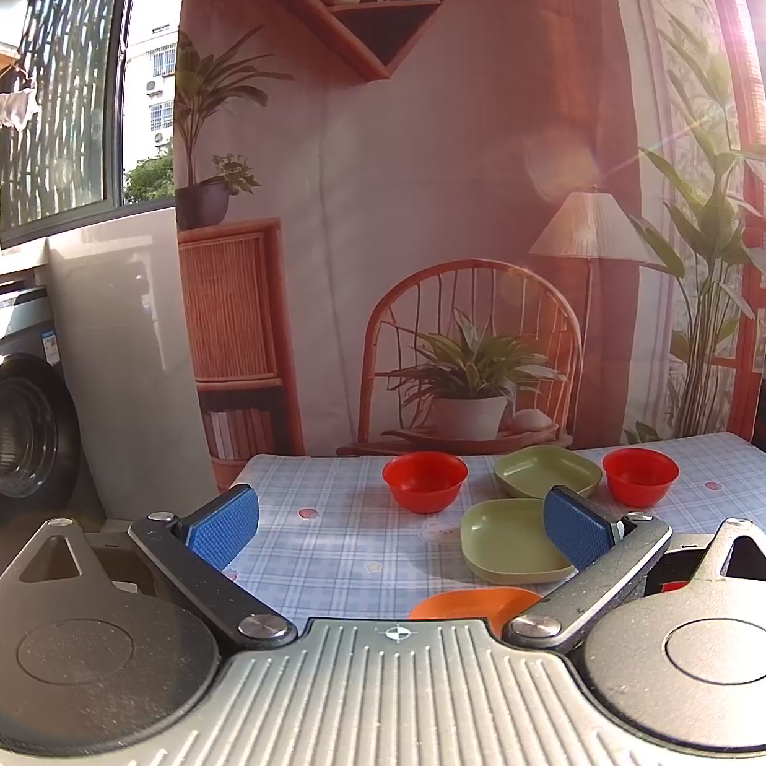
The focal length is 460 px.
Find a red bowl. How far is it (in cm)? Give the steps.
Location: (426, 479)
Edges: (386, 482), (462, 482)
Size in pixels = 462 − 386 = 76 px
Real size ≈ 10.8 cm
Distance = focal length × real size / size in pixels = 460 × 10.8 / 76 = 65.4 cm
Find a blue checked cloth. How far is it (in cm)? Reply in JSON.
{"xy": [357, 555], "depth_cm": 53.7}
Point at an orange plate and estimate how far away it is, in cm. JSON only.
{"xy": [498, 605], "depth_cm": 42.4}
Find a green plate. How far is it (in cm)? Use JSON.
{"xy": [526, 474], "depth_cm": 69.2}
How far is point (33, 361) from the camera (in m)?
1.032
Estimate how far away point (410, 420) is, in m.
0.880
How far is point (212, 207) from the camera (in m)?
0.749
